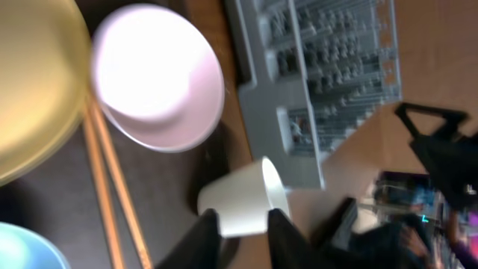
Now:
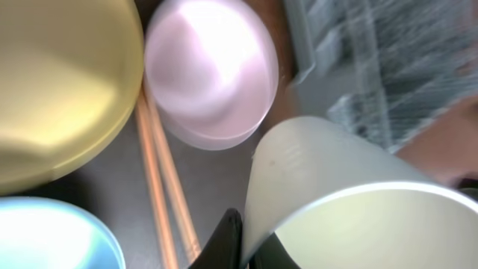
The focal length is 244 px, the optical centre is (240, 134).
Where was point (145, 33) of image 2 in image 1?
[92, 37]
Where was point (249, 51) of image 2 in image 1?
[199, 60]
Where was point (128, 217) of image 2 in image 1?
[73, 228]
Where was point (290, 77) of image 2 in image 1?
[238, 85]
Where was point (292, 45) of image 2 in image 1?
[239, 55]
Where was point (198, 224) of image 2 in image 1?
[149, 230]
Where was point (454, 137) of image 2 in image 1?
[377, 139]
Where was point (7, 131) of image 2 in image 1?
out of view
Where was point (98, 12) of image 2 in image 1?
[37, 12]
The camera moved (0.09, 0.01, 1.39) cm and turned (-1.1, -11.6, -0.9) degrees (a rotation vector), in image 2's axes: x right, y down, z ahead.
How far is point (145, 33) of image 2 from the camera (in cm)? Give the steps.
Match in image 1: (92, 37)
Lens distortion: small
With the camera's turn undone = (92, 37) rotated by (1.1, 11.6, 0.9) degrees = (154, 39)
Shift in x = 154 − 145 = 9 px, too small to triangulate
Depth ≈ 20.8 cm
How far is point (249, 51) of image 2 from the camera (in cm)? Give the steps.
Match in image 1: (199, 60)
Lens distortion: small
With the camera's turn undone = (199, 60) rotated by (1.1, 11.6, 0.9) degrees = (250, 56)
Shift in y = 56 − 51 = 5 px, too small to triangulate
Depth ≈ 23.1 cm
